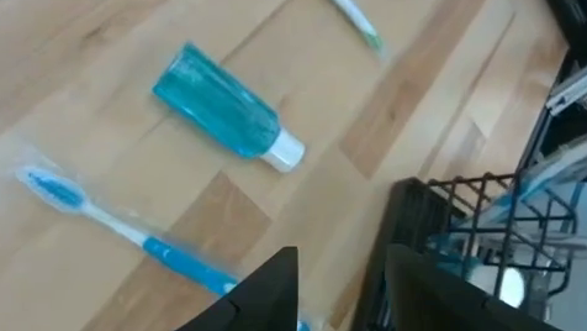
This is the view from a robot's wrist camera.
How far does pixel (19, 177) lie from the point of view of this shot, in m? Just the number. 0.190
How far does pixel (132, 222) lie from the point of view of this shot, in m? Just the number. 0.212
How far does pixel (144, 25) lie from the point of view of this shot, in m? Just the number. 0.230
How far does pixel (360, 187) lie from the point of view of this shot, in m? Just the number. 0.296
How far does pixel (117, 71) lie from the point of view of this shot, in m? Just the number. 0.219
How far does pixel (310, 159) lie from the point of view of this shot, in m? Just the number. 0.276
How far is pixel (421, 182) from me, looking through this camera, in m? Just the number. 0.306
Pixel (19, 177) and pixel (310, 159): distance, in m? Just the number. 0.164
